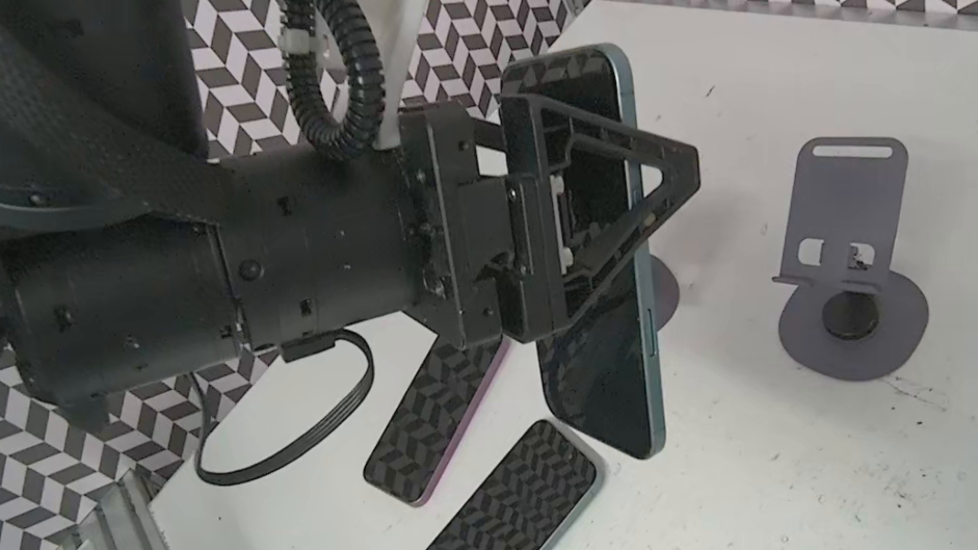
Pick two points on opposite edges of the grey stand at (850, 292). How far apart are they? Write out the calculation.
Real size ≈ 13.9 cm
Edges: (836, 139), (859, 380)
Apparent size = sqrt((859 - 836)^2 + (380 - 139)^2) = 242 px
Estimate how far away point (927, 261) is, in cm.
44.8
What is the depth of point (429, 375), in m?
0.576
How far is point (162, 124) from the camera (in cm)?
15.7
